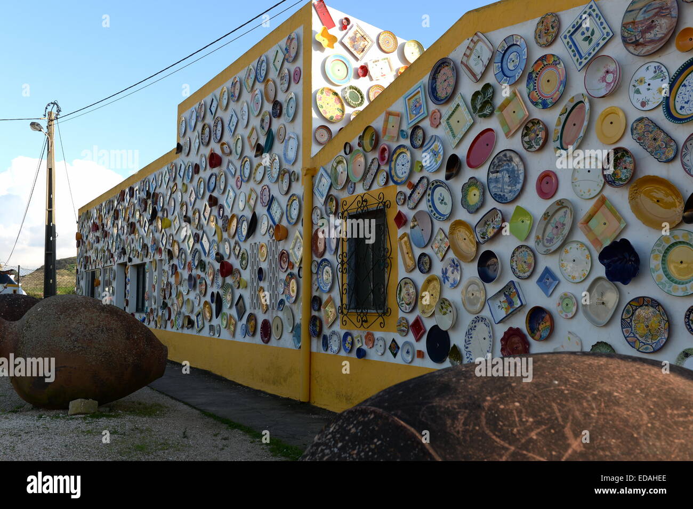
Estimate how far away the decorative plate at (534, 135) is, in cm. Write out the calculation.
Endpoints: (534, 118), (534, 152)
Physical size ~ 27.4 cm
Size in the image = 152 - 118 = 34 px
Focal length ~ 600 px
Depth = focal length * physical size / size in the image = 600 * 27.4 / 34 = 483.5 cm
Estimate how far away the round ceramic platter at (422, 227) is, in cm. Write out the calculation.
Endpoints: (424, 210), (418, 247)
Physical size ~ 37.2 cm
Size in the image = sqrt((424 - 418)**2 + (247 - 210)**2) = 37 px
Depth = focal length * physical size / size in the image = 600 * 37.2 / 37 = 603.2 cm
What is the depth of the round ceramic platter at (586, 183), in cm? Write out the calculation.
Endpoints: (571, 183), (604, 183)
Physical size ~ 24.4 cm
Size in the image = 604 - 571 = 33 px
Depth = focal length * physical size / size in the image = 600 * 24.4 / 33 = 443.6 cm
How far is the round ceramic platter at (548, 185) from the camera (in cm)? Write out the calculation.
Endpoints: (546, 170), (546, 199)
Physical size ~ 23.1 cm
Size in the image = 199 - 170 = 29 px
Depth = focal length * physical size / size in the image = 600 * 23.1 / 29 = 477.9 cm
